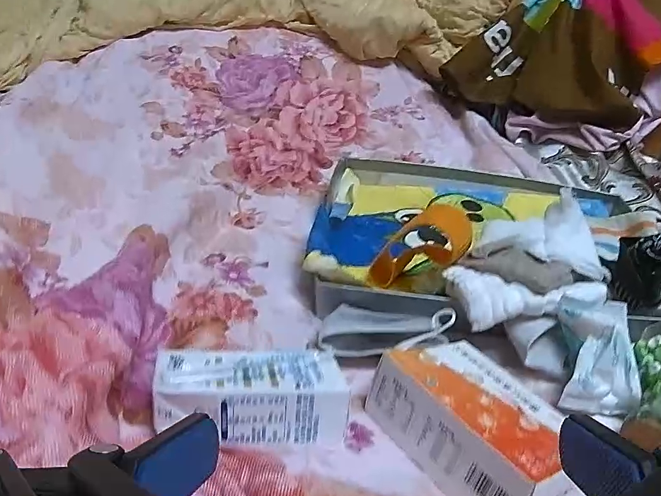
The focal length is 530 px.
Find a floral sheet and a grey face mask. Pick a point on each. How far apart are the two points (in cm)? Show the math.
Floral sheet: at (117, 207), depth ≈ 44.2 cm
Grey face mask: at (349, 332), depth ≈ 34.9 cm
Offset in the image plane ≈ 24.9 cm
Depth offset = 44.2 − 34.9 = 9.3 cm
Distance = √(offset in the image plane² + depth offset²) = √(24.9² + 9.3²) = 26.6 cm
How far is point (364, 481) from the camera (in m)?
0.266
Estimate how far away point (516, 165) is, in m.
0.702
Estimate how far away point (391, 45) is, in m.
0.776
